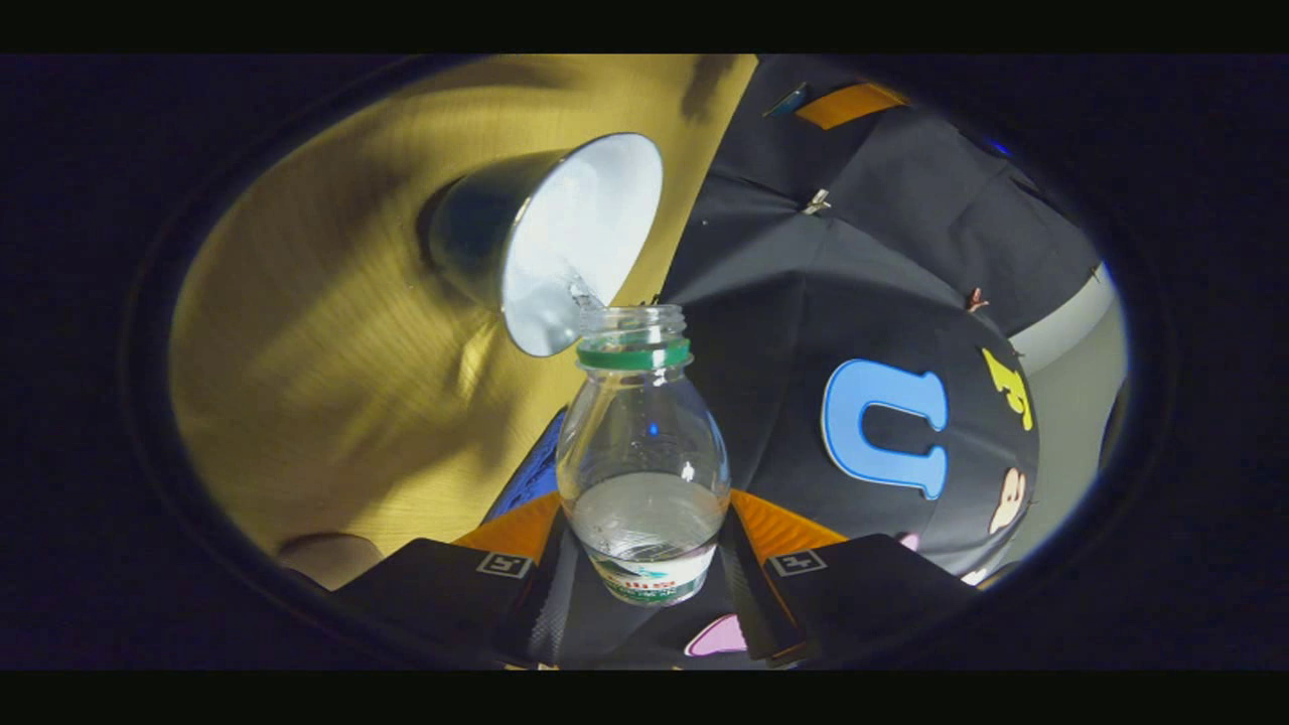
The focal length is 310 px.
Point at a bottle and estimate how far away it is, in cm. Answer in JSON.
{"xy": [641, 464], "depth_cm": 9.3}
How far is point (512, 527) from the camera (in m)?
0.10
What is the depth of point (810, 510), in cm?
35.4
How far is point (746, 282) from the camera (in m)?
0.57
